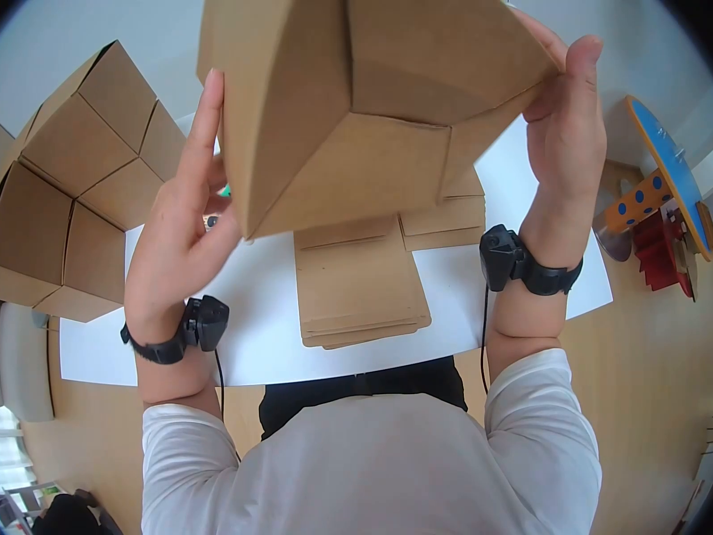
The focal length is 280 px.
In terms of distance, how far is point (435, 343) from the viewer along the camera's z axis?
34.4cm

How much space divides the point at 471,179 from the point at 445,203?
0.07 m

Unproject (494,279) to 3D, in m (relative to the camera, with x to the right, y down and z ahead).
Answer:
(0.134, 0.010, 0.242)

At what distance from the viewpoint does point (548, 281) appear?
19.6cm

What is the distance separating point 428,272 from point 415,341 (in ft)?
0.31

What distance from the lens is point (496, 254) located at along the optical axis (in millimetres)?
214

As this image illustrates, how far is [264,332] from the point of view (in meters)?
0.34

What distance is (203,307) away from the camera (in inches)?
8.32

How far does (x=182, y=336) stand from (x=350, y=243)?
9.74 inches

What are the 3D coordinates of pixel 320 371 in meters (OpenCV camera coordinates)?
(-0.045, 0.132, 0.330)

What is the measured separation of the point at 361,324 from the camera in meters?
0.34

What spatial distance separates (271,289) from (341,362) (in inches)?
5.37

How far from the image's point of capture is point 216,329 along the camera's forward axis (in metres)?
0.23

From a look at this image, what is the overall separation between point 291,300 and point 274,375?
103 millimetres

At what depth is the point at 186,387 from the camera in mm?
249

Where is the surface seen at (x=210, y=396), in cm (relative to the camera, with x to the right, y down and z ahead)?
(-18.6, 16.4, 28.8)

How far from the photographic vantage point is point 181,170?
12.4 centimetres
